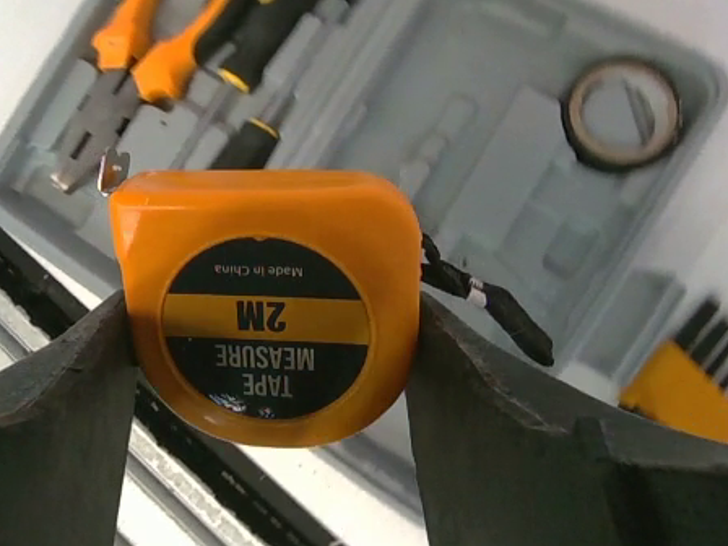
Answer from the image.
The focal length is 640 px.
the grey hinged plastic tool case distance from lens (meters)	0.26
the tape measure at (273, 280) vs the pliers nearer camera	tape measure
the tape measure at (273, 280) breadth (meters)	0.06
